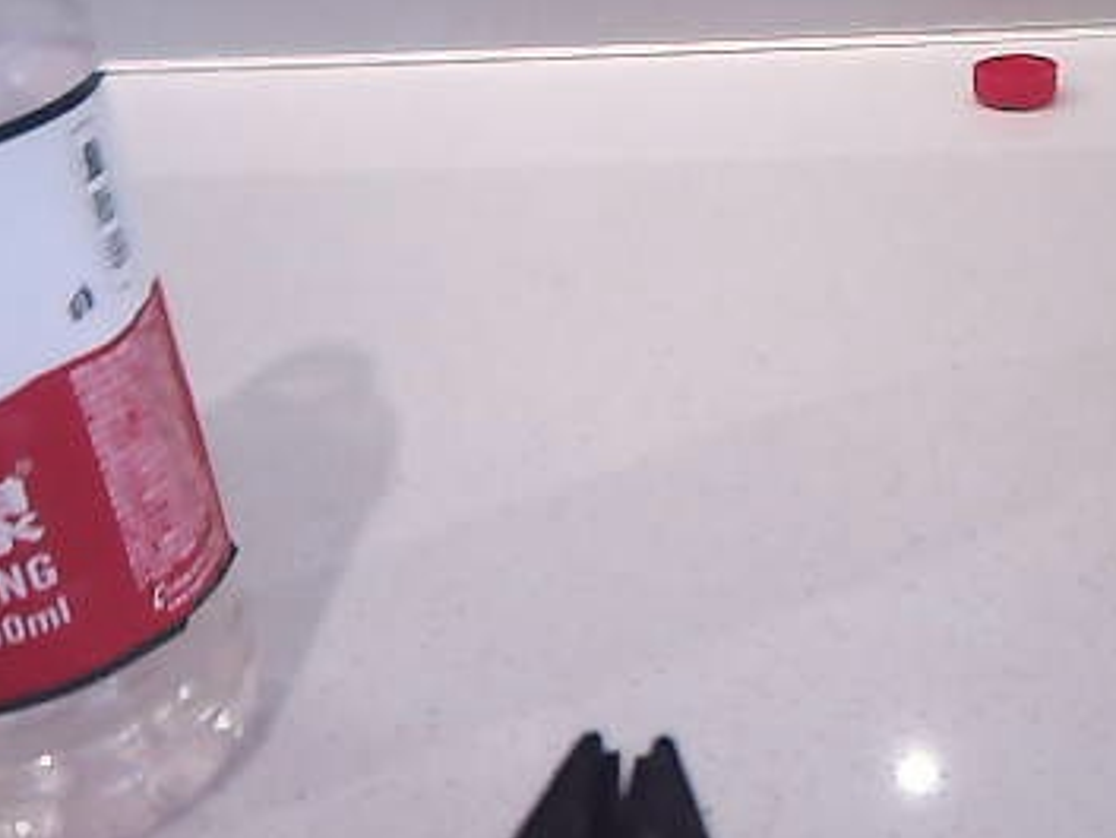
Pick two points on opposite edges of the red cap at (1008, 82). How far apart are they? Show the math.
True span: about 3.2 cm
Edge pixels: (975, 82), (1057, 82)
Apparent span = 1057 - 975 = 82 px
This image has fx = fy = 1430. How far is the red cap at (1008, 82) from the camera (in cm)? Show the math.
Distance from the camera = focal length * true span / apparent span = 1430 * 3.2 / 82 = 55.8 cm
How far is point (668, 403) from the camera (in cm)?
37.3
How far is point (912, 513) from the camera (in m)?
0.322
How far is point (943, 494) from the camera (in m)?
0.329
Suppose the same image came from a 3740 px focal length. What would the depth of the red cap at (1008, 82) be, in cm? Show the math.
Distance from the camera = focal length * true span / apparent span = 3740 * 3.2 / 82 = 146.0 cm
